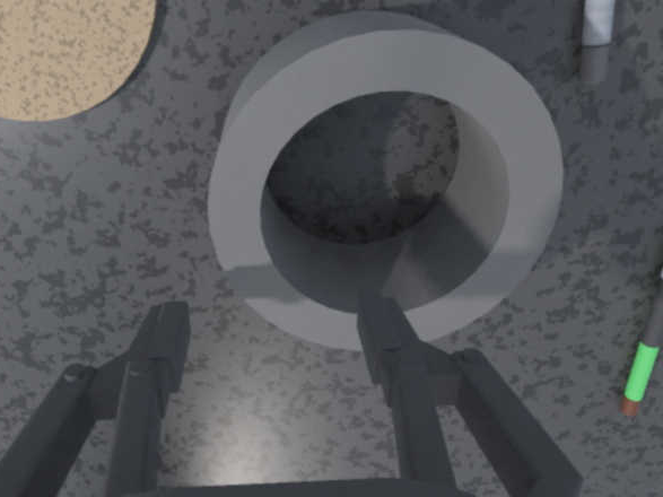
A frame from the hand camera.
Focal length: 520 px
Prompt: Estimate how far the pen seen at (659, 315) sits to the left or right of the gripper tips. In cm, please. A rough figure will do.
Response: 17cm to the right

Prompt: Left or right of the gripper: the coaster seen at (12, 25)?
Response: left

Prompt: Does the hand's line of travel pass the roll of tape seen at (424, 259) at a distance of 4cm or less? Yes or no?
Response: no

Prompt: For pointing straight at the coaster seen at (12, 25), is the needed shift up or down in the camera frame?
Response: up

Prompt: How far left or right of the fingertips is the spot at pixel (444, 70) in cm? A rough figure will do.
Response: 5cm to the right

